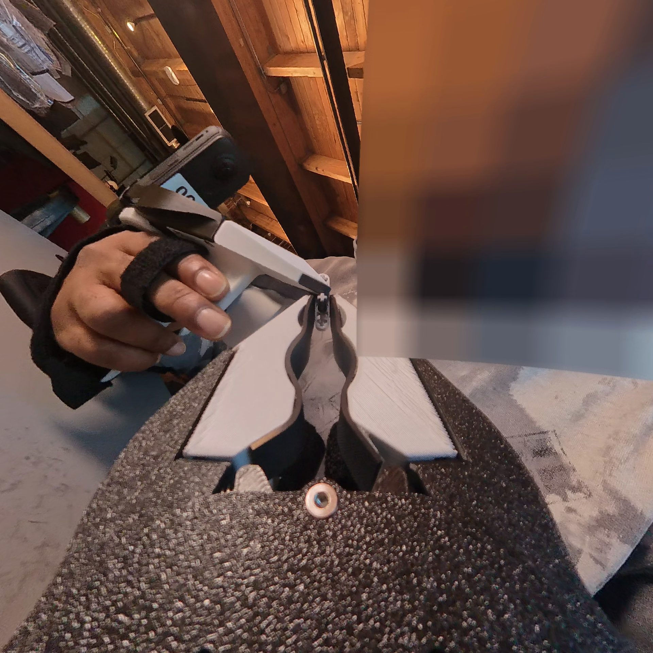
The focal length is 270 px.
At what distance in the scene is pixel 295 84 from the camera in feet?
11.71

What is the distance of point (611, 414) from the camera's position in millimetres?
208

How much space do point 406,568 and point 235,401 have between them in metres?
0.05

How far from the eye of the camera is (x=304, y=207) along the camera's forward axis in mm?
4584

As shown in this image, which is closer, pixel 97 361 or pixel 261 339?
pixel 261 339

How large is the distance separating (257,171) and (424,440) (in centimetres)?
506.4

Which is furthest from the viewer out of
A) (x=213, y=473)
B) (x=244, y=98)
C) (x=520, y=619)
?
(x=244, y=98)

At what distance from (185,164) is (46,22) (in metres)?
0.58

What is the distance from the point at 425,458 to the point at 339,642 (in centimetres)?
3.6

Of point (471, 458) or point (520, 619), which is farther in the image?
point (471, 458)

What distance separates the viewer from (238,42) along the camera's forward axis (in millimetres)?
3046

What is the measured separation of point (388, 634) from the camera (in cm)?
3.8

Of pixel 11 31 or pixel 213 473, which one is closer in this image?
pixel 213 473

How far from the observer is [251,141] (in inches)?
155.26

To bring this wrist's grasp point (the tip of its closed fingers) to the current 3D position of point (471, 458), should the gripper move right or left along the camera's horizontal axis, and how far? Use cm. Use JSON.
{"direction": "right", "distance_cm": 3.4}

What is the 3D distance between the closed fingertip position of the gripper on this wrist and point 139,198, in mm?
119

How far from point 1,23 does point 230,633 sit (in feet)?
2.47

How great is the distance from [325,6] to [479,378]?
3.33m

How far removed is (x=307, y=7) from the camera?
2336 mm

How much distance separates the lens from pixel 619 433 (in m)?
0.20

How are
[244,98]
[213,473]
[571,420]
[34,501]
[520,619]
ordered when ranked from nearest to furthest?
[520,619], [213,473], [34,501], [571,420], [244,98]

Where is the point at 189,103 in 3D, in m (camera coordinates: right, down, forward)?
(-2.429, -3.951, 4.862)

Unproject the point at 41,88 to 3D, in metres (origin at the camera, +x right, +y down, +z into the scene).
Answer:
(-0.453, -0.378, 0.436)

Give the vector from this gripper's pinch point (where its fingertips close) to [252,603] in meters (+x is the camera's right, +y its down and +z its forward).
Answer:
(-0.011, 0.055, -0.112)

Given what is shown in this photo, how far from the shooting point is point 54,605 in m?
0.04

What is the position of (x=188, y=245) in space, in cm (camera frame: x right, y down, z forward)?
(-7.2, -4.3, 14.4)

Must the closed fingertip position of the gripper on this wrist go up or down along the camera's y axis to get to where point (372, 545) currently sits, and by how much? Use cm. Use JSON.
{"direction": "down", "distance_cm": 5.1}
